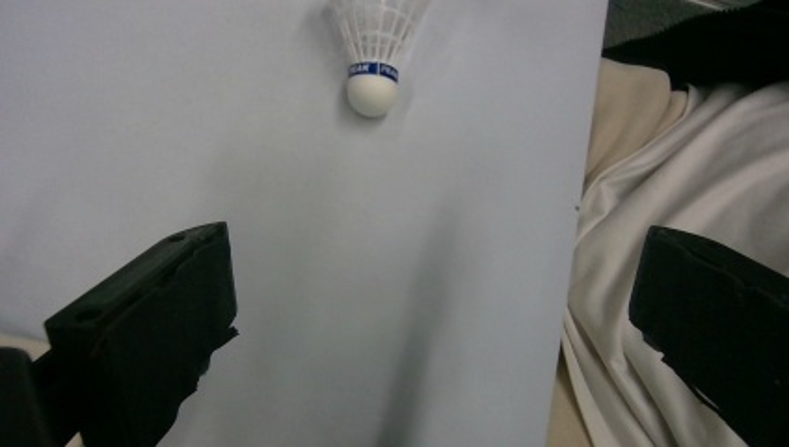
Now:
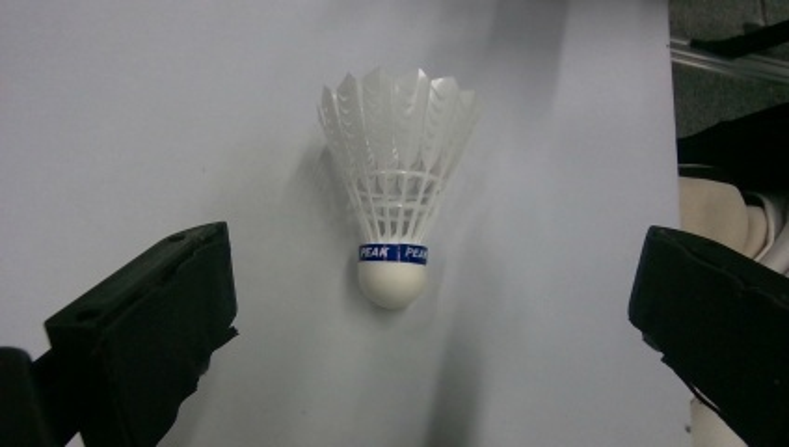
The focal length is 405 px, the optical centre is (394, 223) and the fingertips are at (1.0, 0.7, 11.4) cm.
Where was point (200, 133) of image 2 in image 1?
out of view
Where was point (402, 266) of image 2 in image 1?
[379, 79]
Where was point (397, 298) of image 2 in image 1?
[373, 103]
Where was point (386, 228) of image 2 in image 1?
[367, 51]
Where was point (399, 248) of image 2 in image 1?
[377, 65]
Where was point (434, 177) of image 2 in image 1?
[404, 14]
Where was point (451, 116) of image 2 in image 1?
out of view
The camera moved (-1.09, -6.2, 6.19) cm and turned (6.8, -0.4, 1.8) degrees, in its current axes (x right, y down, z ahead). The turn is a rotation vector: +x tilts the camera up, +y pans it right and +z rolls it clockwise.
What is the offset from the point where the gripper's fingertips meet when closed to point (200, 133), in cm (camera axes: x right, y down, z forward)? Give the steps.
Match in image 1: out of view, so can't triangulate
Depth ≈ 19.1 cm
Right of the camera = (x − centre x) × depth ÷ focal length = (200 − 394) × 19.1 ÷ 405 = -9.1 cm
Down from the camera = (y − centre y) × depth ÷ focal length = (133 − 223) × 19.1 ÷ 405 = -4.2 cm
Offset = (right, down, depth) − fingertips = (-9.1, -4.2, 19.1) − (1.0, 0.7, 11.4) = (-10.1, -4.9, 7.7) cm
Between the fingers? no
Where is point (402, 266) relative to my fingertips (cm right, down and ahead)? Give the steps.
Match in image 1: (379, 79)
Lens distortion: small
Corrected for the turn = (379, 79) rotated by (-6.8, 0.4, -1.8) degrees = (379, 132)
Parallax in y = 132 − 266 = -134 px
Pixels from centre = 132 − 223 = -91 px
Depth = (focal length × move down − pixels from centre × move ahead) ÷ parallax = (405 × (-6.2) − (-91) × 6.19) ÷ (-134) = (-2511 − (-563.29)) ÷ (-134) = -1947.71 ÷ (-134) = 14.5 cm
Right of the camera = (x − centre x) × depth ÷ focal length = (402 − 394) × 14.5 ÷ 405 = 0.3 cm
Down from the camera = (y − centre y) × depth ÷ focal length = (266 − 223) × 14.5 ÷ 405 = 1.5 cm
Offset = (right, down, depth) − fingertips = (0.3, 1.5, 14.5) − (1.0, 0.7, 11.4) = (-0.7, 0.8, 3.1) cm
Between the fingers? no
